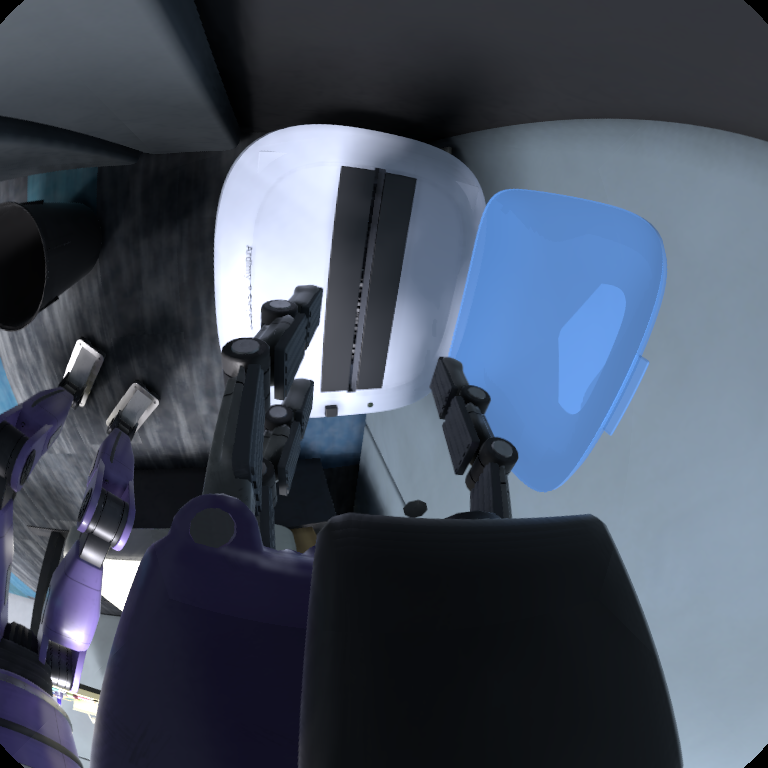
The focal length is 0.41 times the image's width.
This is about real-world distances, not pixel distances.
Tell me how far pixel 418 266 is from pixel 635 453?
11.64 inches

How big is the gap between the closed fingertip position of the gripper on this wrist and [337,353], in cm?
20.5

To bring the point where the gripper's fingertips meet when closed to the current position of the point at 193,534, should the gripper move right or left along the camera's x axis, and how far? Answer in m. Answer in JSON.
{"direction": "left", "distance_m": 0.025}

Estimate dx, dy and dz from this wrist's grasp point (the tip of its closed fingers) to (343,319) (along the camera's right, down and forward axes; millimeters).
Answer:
(-39, -68, 177)

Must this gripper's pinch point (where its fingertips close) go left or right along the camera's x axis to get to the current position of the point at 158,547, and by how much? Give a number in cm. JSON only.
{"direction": "left", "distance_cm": 2.9}

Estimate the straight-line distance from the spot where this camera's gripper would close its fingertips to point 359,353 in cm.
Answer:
21.5

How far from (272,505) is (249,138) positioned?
0.746 m

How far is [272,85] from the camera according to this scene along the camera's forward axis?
25.9 cm

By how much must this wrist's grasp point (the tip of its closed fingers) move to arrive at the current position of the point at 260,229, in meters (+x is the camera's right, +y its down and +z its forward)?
(-0.110, -0.142, 0.100)

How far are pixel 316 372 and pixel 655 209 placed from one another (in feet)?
1.291

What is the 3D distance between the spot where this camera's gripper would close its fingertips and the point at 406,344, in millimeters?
230

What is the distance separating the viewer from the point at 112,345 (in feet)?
2.020

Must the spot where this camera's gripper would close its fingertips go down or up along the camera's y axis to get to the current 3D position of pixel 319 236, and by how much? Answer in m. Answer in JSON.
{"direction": "up", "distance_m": 0.140}

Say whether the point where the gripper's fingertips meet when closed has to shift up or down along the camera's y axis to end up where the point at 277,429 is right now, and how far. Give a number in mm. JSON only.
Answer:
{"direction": "down", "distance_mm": 22}

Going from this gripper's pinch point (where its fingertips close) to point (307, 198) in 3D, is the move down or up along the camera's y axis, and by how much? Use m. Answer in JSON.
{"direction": "up", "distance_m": 0.170}

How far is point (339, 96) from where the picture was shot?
1.012 ft

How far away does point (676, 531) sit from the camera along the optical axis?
0.176 meters

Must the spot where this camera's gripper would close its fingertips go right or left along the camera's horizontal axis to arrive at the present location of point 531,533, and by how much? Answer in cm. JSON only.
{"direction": "right", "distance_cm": 1.7}

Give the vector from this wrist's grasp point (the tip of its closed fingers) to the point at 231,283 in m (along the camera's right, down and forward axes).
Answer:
(-0.143, -0.096, 0.117)

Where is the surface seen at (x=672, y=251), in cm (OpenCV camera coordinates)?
(24.8, -11.4, 17.5)
